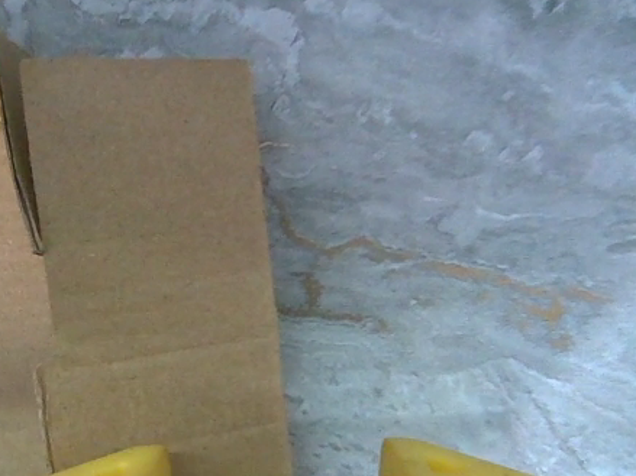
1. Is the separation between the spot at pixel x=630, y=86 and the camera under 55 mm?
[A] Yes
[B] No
[B]
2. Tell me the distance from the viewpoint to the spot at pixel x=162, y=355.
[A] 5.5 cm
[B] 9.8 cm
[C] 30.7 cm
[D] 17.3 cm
[B]
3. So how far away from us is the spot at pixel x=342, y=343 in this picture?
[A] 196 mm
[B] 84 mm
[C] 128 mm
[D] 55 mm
[C]
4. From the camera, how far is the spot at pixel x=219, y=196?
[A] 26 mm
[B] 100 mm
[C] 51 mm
[B]
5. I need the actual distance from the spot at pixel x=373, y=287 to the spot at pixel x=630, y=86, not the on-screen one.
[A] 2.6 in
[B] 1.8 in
[A]
